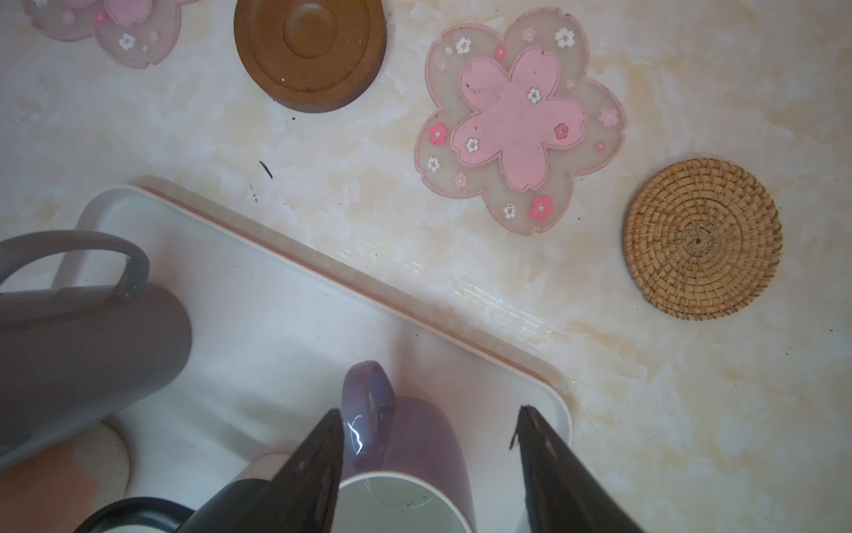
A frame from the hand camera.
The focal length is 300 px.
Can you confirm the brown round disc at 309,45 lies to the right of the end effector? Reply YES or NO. NO.
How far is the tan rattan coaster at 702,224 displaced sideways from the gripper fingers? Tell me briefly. 19.7 cm to the right.
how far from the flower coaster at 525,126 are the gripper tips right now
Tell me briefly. 20.2 cm.
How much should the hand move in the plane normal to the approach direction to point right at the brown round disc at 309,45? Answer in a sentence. The gripper should go 8.9 cm to the left and 12.0 cm up.
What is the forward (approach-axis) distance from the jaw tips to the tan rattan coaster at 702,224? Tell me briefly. 14.1 cm along the approach axis.
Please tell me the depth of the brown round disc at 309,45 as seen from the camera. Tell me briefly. Somewhere near 21.8 cm.
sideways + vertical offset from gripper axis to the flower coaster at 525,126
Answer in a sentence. The sideways and vertical offset from the gripper's axis to the flower coaster at 525,126 is 7.0 cm to the right and 7.0 cm up.
